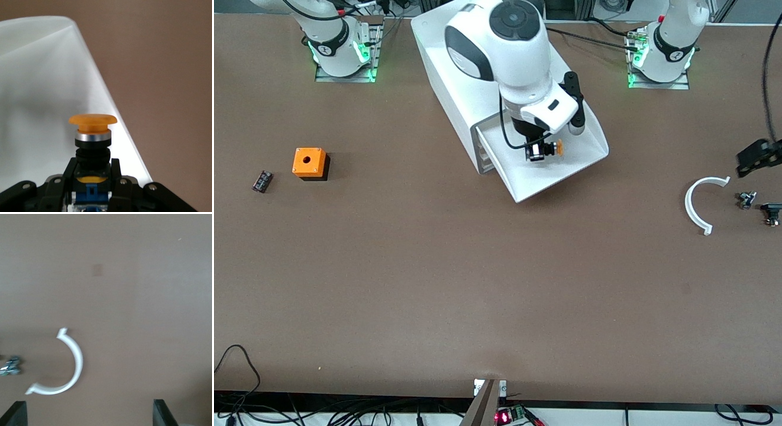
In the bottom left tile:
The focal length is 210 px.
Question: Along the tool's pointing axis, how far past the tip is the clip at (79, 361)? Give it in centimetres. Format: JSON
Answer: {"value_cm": 37.4}

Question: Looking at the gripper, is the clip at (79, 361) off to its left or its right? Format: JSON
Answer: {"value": "left"}

